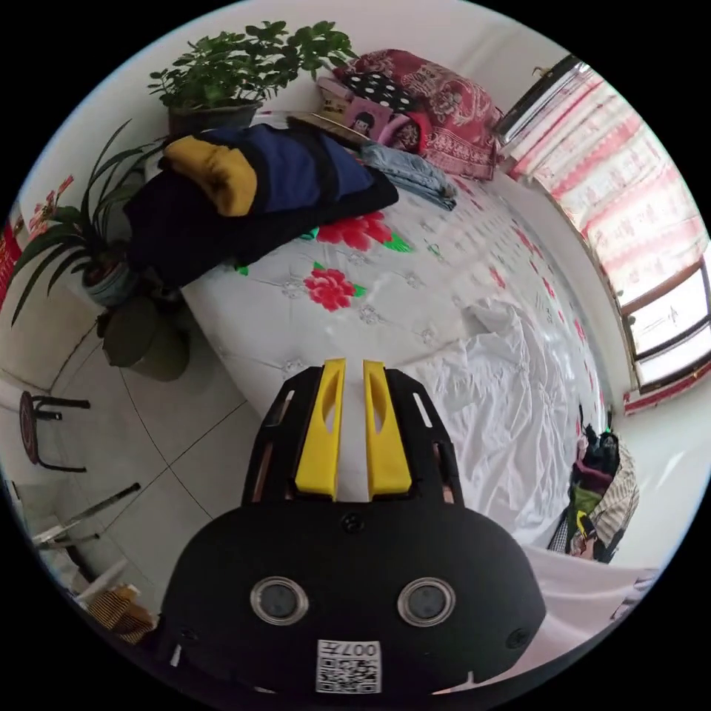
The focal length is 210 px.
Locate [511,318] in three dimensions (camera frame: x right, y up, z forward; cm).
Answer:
(39.6, 11.1, 44.7)

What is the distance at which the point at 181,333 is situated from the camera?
3.340 ft

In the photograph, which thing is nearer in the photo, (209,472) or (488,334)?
(488,334)

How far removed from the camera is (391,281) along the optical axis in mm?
406

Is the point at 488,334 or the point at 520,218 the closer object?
the point at 488,334

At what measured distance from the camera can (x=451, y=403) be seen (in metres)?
0.372

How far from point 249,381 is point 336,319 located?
164 mm

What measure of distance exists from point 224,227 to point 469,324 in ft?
1.738

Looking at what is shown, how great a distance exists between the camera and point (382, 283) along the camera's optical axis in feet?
1.295

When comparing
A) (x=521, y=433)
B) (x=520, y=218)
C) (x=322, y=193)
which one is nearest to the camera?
(x=322, y=193)

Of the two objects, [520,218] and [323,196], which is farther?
[520,218]

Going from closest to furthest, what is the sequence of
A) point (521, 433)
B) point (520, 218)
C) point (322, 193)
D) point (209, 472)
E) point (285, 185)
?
1. point (285, 185)
2. point (322, 193)
3. point (521, 433)
4. point (209, 472)
5. point (520, 218)

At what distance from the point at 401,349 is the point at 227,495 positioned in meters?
1.244

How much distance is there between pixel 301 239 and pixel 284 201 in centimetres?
13.2

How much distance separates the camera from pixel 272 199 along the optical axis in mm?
208

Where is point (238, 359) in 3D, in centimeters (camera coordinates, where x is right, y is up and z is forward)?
(-17.4, 0.2, 27.3)

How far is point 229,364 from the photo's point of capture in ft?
0.914

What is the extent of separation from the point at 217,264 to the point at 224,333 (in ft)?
0.344

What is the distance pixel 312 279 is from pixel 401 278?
19.1 cm

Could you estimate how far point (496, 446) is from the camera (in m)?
0.389

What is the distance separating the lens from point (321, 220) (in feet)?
1.061

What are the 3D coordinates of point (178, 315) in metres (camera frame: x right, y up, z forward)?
(-1.164, 0.293, 1.036)

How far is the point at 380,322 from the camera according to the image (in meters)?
0.364
